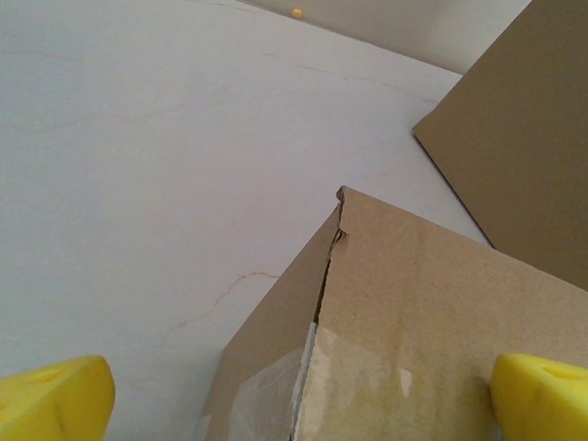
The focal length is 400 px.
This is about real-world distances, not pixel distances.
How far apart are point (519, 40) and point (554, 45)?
0.079 ft

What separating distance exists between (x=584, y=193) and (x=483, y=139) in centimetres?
8.5

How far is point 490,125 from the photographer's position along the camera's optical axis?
1.056 feet

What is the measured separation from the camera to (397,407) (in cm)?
8.4

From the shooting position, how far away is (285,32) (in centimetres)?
38.9

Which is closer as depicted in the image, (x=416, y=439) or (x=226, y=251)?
(x=416, y=439)

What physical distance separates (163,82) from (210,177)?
0.090m

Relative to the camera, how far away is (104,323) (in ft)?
0.683

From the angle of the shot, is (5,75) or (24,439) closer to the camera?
(24,439)

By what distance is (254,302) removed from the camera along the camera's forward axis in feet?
0.797

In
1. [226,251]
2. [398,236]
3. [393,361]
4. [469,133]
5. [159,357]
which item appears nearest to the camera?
[393,361]

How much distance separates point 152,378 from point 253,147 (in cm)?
17.5

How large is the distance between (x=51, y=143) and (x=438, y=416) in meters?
0.260

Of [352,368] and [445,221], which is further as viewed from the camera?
[445,221]

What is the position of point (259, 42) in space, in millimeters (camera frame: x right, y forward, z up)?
(-32, 369, 164)

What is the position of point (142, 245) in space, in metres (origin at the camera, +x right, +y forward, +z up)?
(-0.090, 0.236, -0.015)

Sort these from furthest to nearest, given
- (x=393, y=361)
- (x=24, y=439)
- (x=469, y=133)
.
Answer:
(x=469, y=133)
(x=393, y=361)
(x=24, y=439)

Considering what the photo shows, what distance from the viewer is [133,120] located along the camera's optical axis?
277mm

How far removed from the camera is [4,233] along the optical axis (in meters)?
0.212

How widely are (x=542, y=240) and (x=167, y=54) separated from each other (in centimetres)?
33.3

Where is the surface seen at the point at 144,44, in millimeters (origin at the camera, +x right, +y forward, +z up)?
(-119, 316, 140)

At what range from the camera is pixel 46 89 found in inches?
10.41

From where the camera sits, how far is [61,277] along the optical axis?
21.2 centimetres
